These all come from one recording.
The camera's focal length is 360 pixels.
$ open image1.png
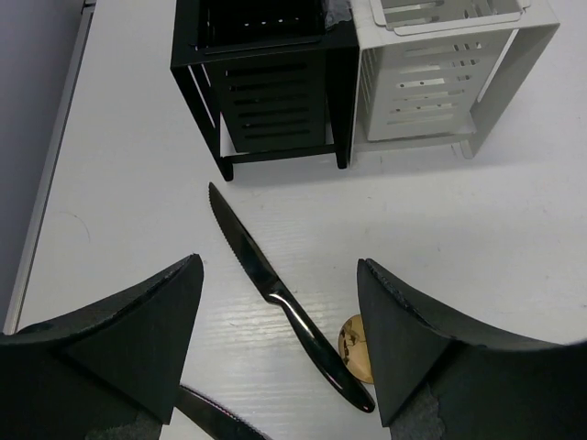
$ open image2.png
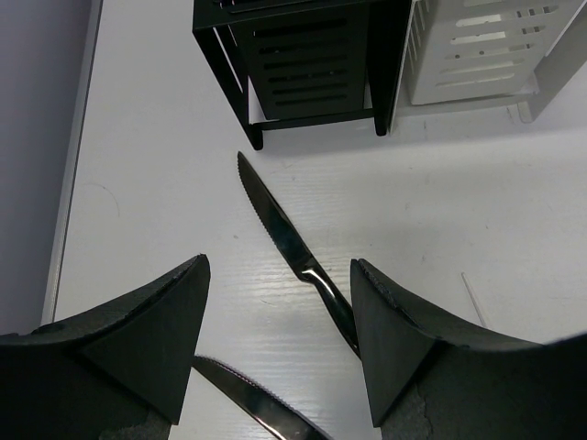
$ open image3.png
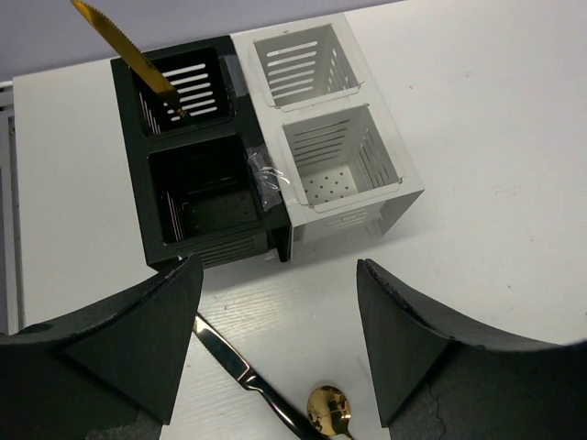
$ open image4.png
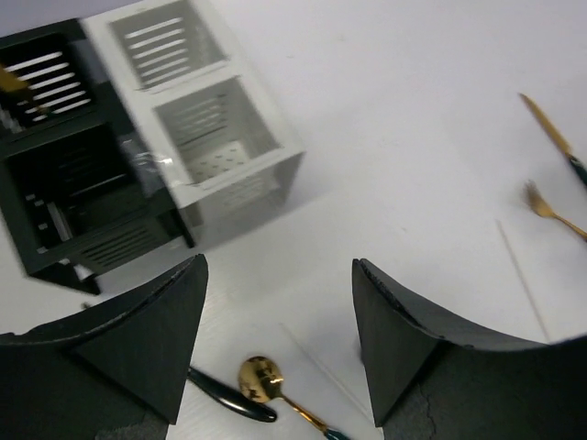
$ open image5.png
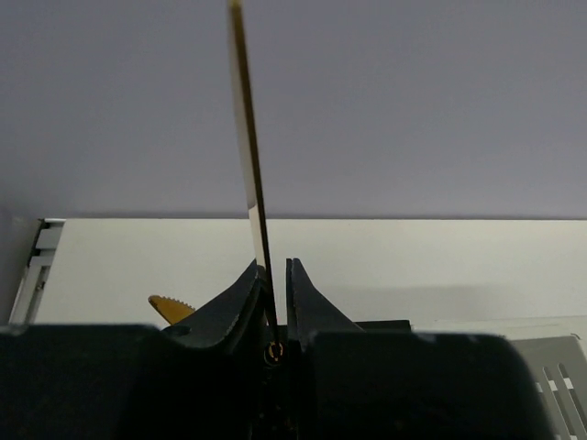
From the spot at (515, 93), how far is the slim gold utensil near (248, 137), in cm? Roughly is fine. It comes to 19 centimetres.
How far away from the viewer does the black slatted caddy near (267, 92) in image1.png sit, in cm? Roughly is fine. Roughly 23 centimetres.
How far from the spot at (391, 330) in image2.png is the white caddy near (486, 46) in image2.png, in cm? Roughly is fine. About 19 centimetres, straight-line.
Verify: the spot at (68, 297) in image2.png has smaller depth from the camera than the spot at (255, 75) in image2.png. No.
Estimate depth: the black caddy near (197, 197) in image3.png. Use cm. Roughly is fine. Estimated at 37 centimetres.
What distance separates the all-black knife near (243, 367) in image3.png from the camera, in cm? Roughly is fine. The all-black knife near (243, 367) in image3.png sits about 35 centimetres away.
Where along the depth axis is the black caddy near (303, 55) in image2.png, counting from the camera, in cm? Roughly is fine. The camera is 21 centimetres from the black caddy near (303, 55) in image2.png.
